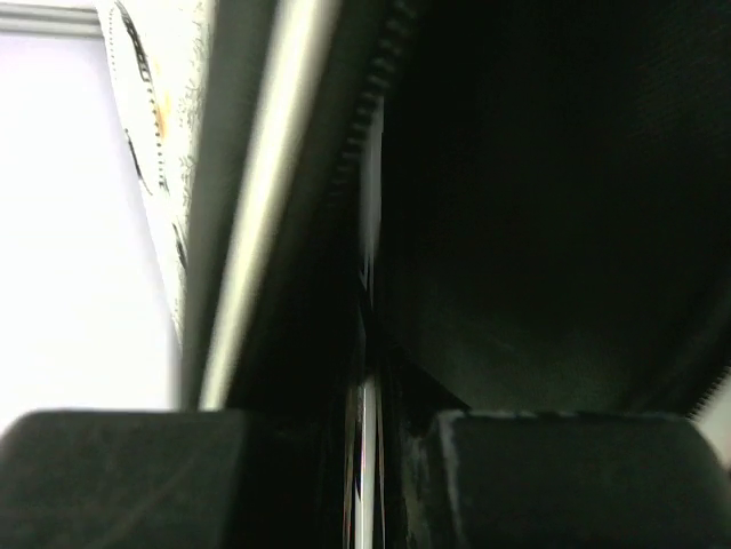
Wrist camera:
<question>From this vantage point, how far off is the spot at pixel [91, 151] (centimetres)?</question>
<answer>68.4</answer>
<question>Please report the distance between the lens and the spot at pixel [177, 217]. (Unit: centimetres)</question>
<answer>50.1</answer>
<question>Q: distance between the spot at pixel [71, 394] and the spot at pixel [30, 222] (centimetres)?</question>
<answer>25.9</answer>
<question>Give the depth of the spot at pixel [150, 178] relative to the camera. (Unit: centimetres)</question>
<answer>58.1</answer>
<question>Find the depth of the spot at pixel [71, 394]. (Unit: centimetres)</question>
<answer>66.4</answer>
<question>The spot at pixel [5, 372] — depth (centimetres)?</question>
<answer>62.2</answer>
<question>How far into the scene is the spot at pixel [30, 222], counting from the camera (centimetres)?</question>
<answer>64.0</answer>
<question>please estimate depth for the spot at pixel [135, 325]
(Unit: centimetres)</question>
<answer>71.4</answer>
